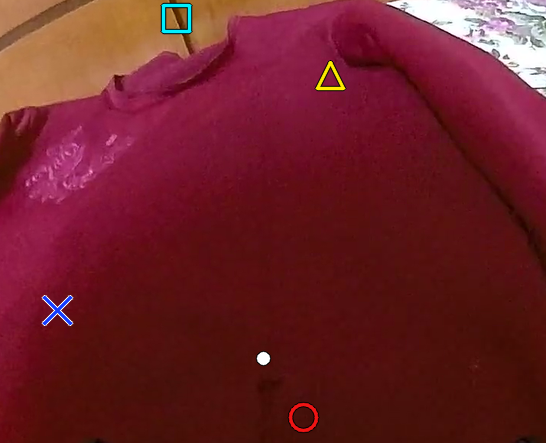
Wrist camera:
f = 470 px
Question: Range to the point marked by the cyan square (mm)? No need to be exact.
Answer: 586

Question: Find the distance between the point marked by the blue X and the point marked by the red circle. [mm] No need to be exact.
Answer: 140

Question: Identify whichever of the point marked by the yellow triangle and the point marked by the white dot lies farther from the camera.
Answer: point marked by the yellow triangle

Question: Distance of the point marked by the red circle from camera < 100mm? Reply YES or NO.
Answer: NO

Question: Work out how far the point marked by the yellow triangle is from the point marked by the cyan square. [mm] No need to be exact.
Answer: 360

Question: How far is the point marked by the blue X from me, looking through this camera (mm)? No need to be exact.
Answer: 209

